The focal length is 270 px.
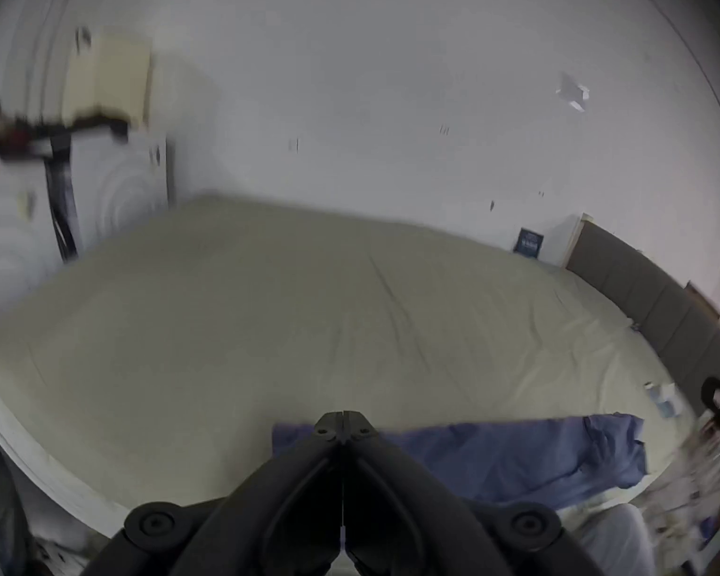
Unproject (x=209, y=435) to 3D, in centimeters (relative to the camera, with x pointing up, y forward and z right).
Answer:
(-14.6, 21.0, -14.7)

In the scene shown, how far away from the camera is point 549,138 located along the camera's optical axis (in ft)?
3.198

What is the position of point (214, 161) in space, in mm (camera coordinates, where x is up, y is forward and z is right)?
(612, 1056, -680)

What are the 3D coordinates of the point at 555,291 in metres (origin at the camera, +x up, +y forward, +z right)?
(-0.005, 0.816, 0.715)

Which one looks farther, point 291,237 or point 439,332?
point 291,237

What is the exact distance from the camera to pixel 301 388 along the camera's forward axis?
29.2 cm

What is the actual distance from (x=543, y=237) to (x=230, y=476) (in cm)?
164.7

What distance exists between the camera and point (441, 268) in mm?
666

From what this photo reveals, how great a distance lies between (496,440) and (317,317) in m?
0.311

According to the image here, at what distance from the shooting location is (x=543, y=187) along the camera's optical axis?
3.673 ft

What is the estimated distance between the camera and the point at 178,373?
25.2 centimetres

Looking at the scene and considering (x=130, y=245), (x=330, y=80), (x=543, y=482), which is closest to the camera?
(x=543, y=482)

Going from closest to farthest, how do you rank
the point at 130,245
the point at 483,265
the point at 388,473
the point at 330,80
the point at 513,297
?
1. the point at 388,473
2. the point at 130,245
3. the point at 513,297
4. the point at 483,265
5. the point at 330,80

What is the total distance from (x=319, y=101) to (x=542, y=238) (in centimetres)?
132.3

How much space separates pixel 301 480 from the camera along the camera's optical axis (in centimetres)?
6.3

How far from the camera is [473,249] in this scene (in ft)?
2.895

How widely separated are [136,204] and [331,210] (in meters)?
0.620

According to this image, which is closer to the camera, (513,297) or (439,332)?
(439,332)

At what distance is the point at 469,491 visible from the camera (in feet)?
0.733

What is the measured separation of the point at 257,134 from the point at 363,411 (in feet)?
3.877

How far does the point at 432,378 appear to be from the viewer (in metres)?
0.360

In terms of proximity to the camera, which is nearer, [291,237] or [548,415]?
[548,415]

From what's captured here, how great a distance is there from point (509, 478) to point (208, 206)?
84.6cm
